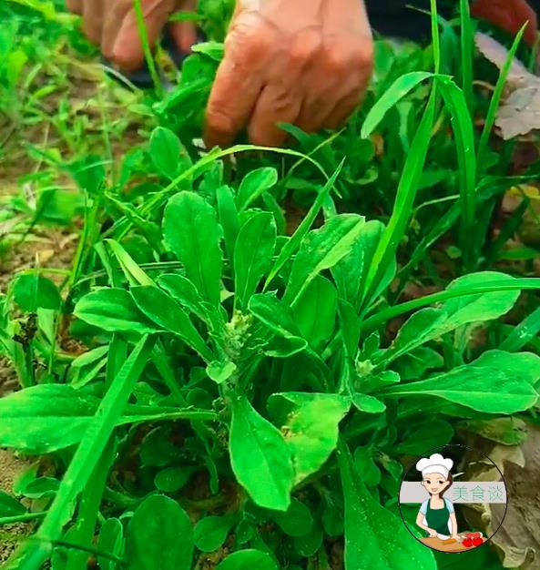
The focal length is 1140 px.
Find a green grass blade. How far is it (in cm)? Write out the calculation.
Pixel: (402, 200)
Edge pixels: (367, 299), (434, 84)
Apparent size = sqrt((434 - 367)^2 + (299 - 84)^2) = 225 px
Actual size: about 12.1 cm
Depth = focal length * actual size / apparent size = 1140 * 12.1 / 225 = 61.3 cm
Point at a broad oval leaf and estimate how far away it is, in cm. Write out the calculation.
Pixel: (453, 313)
Edge pixels: (379, 359), (508, 279)
Apparent size = sqrt((508 - 379)^2 + (359 - 279)^2) = 152 px
Actual size: about 8.1 cm
Depth = focal length * actual size / apparent size = 1140 * 8.1 / 152 = 60.8 cm
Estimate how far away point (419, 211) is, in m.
0.792
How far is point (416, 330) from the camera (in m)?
0.608
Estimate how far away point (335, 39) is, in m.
0.733
